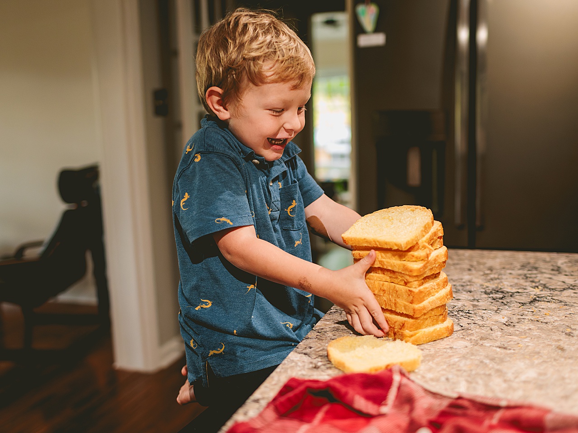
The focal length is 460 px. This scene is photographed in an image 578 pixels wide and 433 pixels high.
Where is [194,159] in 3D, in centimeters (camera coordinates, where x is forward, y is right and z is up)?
(92, -19, 11)

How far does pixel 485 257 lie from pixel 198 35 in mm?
2262

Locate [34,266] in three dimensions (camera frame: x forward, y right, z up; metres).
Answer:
(3.03, -1.65, -0.33)

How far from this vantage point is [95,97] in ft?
8.64

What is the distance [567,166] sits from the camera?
85.3 inches

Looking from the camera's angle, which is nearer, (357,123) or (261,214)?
(261,214)

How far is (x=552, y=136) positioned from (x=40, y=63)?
4.19 m

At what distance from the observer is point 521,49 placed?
84.8 inches

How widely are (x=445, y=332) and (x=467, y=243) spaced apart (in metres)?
1.69

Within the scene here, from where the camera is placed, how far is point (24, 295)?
9.79ft

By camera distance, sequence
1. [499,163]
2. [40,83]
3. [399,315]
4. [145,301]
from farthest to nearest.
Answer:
[40,83] → [145,301] → [499,163] → [399,315]

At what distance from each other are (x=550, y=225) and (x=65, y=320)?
3.36 m

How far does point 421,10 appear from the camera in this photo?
224cm

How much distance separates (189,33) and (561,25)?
6.52ft

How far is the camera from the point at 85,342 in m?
3.25

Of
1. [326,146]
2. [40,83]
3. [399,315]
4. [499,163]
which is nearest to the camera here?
[399,315]

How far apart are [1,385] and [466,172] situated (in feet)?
9.33

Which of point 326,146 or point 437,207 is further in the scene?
point 326,146

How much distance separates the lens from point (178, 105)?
286 cm

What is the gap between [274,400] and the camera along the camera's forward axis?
59cm

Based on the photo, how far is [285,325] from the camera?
3.27ft

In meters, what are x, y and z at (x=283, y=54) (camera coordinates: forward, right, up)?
(0.86, -0.01, 0.30)
